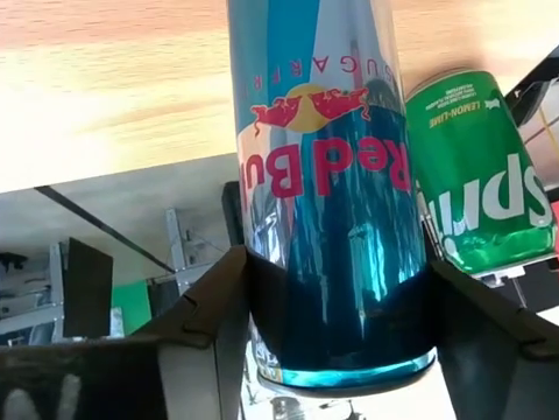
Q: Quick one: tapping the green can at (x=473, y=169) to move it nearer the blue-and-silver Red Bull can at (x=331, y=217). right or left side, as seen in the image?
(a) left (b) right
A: (b)
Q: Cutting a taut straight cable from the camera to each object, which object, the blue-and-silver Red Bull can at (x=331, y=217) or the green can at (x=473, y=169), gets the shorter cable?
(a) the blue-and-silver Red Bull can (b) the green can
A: (a)
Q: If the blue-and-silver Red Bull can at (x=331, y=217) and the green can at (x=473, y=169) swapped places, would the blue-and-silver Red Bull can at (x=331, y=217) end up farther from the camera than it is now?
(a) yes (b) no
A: (a)
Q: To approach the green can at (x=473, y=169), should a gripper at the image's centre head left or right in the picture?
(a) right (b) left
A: (a)
